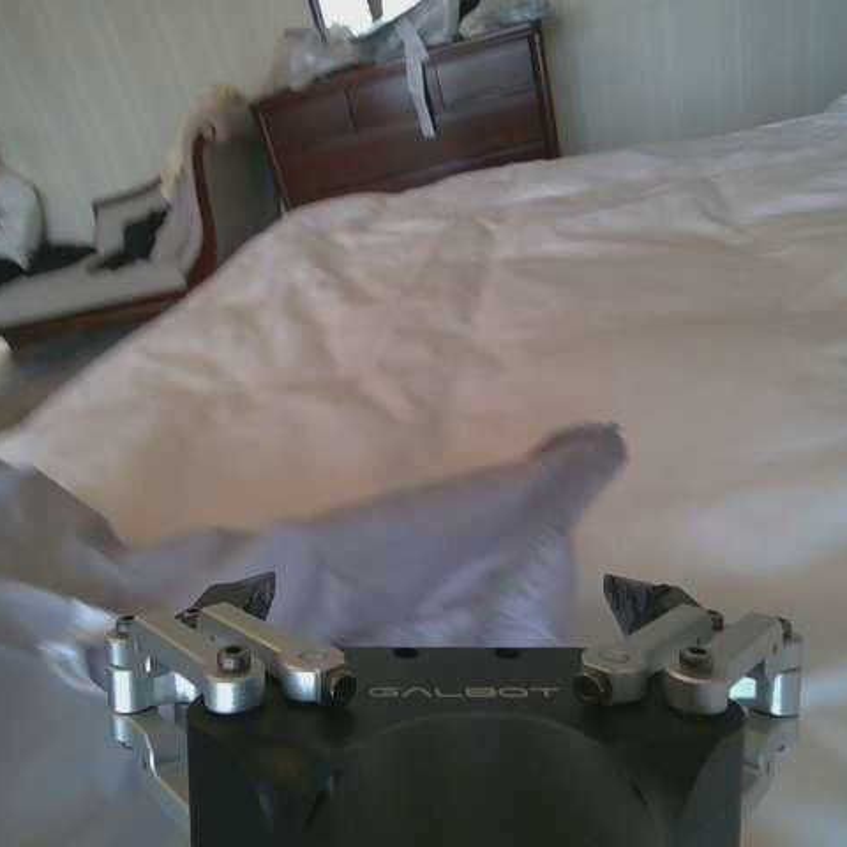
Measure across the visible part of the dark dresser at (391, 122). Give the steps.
Physical span ≈ 115.9 cm
Opposite edges: (266, 149), (549, 89)
Span in pixels = √((549 − 266)² + (149 − 89)²) = 289 px
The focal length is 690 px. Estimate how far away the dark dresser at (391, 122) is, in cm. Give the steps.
Depth = focal length × physical span ÷ span in pixels = 690 × 115.9 ÷ 289 = 276.7 cm
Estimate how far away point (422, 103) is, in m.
2.616
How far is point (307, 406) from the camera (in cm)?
55.9
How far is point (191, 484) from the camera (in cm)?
49.7
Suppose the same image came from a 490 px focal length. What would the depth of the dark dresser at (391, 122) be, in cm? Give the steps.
Depth = focal length × physical span ÷ span in pixels = 490 × 115.9 ÷ 289 = 196.5 cm
